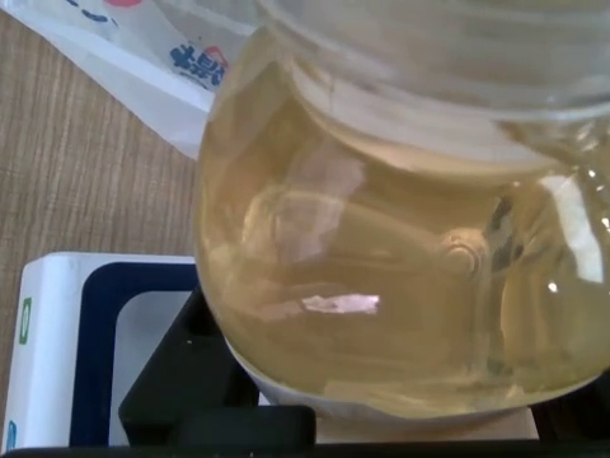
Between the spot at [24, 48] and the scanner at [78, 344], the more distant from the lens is the spot at [24, 48].
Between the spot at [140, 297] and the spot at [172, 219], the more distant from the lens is the spot at [172, 219].
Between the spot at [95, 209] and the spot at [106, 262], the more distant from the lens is the spot at [95, 209].
